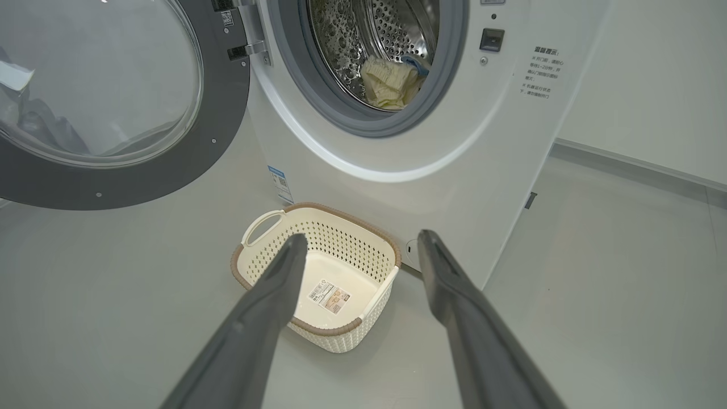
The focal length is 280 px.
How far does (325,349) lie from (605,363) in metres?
0.488

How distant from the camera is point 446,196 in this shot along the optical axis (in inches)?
17.01

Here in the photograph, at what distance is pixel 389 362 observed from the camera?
0.497 m

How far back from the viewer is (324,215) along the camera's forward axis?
61.2cm

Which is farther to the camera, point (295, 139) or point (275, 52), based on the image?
point (295, 139)

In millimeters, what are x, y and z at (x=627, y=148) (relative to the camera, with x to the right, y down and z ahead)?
(756, -151, 782)

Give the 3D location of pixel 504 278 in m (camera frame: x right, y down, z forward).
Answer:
(0.309, 0.167, 0.612)

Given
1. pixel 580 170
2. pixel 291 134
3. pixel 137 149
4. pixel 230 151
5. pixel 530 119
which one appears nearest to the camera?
pixel 530 119

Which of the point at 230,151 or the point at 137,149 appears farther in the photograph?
the point at 230,151

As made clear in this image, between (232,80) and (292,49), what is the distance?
0.381ft

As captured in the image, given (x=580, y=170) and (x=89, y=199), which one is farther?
(x=580, y=170)

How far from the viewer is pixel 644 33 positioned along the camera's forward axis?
626mm

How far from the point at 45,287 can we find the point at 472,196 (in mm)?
993

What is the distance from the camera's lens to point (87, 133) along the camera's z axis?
1.227ft

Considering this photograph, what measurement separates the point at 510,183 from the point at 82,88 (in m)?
0.560

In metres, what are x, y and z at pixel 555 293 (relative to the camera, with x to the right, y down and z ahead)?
(0.403, 0.191, 0.580)

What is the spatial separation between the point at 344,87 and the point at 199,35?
255 millimetres

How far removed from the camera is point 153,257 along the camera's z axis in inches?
28.16

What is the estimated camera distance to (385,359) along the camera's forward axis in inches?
19.74

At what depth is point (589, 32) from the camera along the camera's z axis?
0.231 meters

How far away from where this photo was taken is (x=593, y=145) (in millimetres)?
824

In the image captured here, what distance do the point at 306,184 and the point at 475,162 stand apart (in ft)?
1.359

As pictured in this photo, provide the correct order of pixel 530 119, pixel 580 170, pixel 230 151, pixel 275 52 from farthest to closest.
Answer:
pixel 230 151 > pixel 580 170 > pixel 275 52 > pixel 530 119
